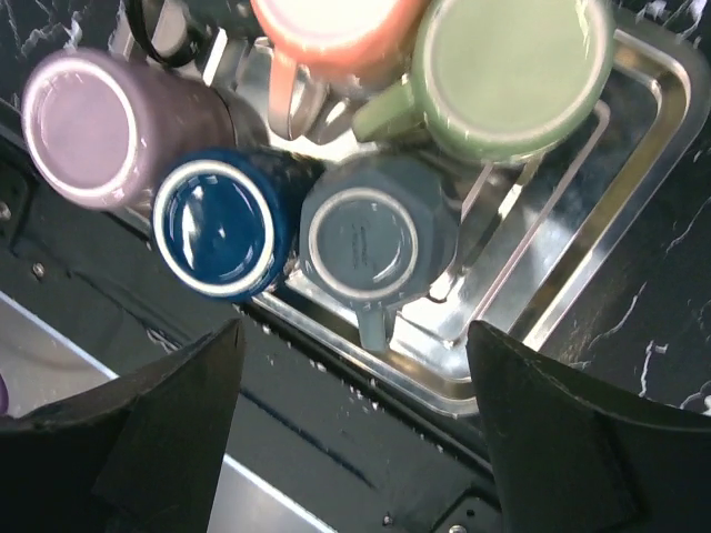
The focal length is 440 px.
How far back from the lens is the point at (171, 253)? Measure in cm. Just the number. 23.3
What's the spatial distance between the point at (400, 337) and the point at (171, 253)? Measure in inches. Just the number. 6.2
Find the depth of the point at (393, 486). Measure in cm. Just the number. 33.3
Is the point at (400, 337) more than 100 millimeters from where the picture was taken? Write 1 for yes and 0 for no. 1
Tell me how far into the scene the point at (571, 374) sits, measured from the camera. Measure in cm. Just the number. 9.3
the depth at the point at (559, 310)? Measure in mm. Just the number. 271
